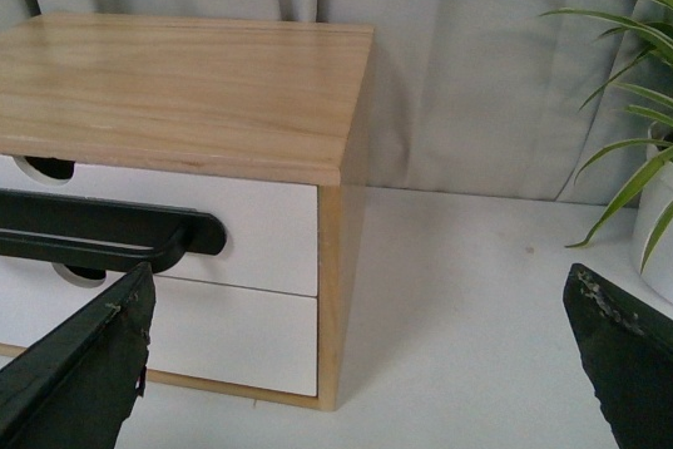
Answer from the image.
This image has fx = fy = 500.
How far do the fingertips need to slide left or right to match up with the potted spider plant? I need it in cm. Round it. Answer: right: 29 cm
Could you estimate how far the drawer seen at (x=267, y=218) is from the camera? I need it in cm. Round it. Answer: 27 cm
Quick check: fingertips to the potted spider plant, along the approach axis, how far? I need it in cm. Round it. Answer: 27 cm
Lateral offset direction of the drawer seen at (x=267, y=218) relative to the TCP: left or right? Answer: left
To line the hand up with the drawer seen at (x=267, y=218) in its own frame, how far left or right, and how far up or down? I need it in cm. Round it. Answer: left: 3 cm; down: 9 cm
